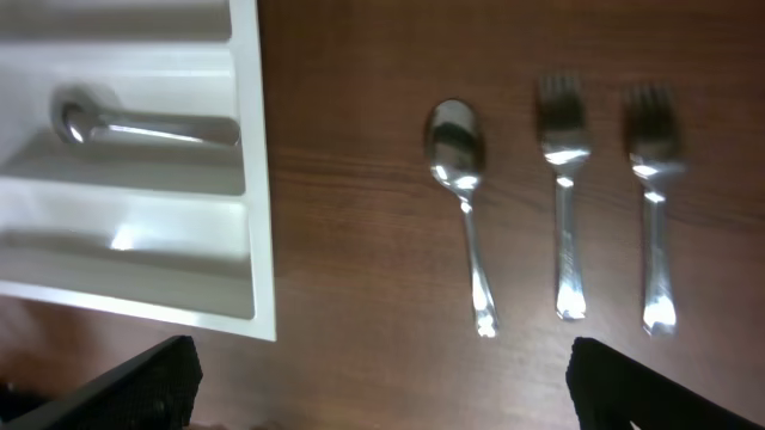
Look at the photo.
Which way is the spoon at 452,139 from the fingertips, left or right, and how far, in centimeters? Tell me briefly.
Looks like 5.2 centimeters to the right.
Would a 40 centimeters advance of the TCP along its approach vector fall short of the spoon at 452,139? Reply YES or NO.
NO.
